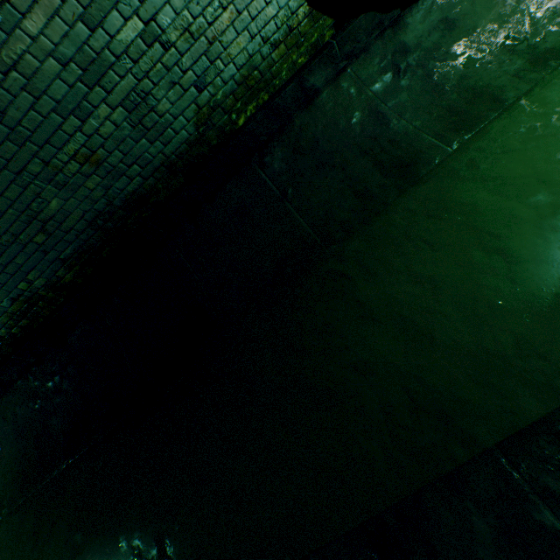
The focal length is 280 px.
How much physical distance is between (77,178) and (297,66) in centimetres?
230

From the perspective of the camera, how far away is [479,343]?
179 cm

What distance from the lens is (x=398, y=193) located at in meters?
2.33

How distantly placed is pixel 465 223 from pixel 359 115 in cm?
144

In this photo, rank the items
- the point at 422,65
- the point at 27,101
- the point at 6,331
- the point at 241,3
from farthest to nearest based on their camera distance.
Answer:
the point at 6,331 > the point at 422,65 > the point at 241,3 > the point at 27,101

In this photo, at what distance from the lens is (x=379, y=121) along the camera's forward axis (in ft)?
8.59

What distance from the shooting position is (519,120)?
219cm

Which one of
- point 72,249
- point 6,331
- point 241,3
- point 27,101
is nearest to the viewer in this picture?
point 27,101

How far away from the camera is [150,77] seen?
225 centimetres

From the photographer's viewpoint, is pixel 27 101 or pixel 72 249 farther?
pixel 72 249

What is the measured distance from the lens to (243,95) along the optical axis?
265 cm

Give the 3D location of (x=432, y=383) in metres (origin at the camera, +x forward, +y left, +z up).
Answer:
(1.83, -1.00, -0.68)

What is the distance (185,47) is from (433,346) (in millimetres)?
2927

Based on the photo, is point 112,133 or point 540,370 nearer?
point 540,370

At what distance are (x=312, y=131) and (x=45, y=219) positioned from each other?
270 cm

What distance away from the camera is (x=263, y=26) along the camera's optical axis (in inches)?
92.4

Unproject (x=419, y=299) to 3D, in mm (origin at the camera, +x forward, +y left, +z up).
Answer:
(2062, -1028, -145)

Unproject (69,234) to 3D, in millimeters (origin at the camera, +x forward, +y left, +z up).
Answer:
(2828, 2126, 464)

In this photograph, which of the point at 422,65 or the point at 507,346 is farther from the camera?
the point at 422,65

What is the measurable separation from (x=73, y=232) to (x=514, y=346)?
380 centimetres

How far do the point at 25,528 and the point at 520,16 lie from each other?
713cm

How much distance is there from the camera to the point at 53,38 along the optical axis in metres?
1.89

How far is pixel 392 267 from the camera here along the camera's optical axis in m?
2.25
